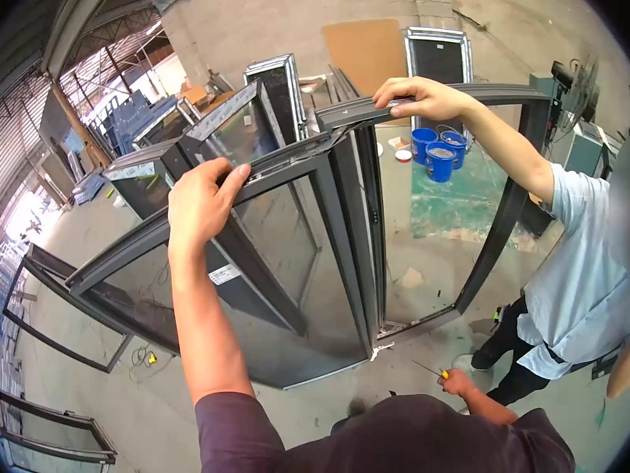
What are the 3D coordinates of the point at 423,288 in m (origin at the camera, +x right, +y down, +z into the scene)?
(0.733, 0.342, 1.484)

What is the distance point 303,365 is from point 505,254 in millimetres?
1599

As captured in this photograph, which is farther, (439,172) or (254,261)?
(439,172)

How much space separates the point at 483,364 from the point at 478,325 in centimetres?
38.2

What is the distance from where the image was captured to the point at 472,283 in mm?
1032

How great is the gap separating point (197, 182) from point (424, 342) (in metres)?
1.485

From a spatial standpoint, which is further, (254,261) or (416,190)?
(416,190)

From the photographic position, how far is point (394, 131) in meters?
2.554

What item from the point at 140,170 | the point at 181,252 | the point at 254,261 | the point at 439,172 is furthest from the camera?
the point at 439,172

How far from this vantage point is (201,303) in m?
0.283

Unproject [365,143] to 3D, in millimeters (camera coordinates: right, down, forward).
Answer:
(112, -206, 504)

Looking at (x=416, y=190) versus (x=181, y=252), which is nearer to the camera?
(x=181, y=252)

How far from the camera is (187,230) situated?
27.0cm

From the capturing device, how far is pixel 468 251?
62.68 inches

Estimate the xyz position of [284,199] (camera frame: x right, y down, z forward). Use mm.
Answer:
(-168, -202, 1312)

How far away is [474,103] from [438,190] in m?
1.991

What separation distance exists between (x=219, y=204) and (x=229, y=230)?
61.0cm

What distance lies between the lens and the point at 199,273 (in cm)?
28.6

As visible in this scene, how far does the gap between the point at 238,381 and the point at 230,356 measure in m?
0.044

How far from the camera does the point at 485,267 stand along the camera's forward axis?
2.920 ft

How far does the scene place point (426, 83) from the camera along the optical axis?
280 millimetres

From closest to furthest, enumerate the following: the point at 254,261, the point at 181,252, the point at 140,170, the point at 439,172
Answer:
the point at 181,252 → the point at 140,170 → the point at 254,261 → the point at 439,172

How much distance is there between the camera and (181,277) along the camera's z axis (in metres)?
0.274
